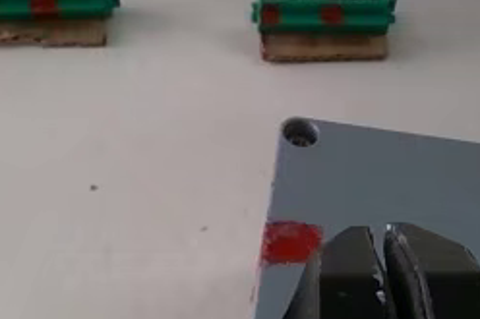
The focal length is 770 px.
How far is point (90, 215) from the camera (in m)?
0.21
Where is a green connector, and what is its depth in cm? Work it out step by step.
Pixel: (364, 10)
Endpoints: (252, 8), (393, 8)
Apparent size = 393 - 252 = 141 px
True size: about 4.7 cm
Depth = focal length * true size / apparent size = 770 * 4.7 / 141 = 25.7 cm
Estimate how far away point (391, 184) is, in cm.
15.4
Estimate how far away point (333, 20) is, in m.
0.26
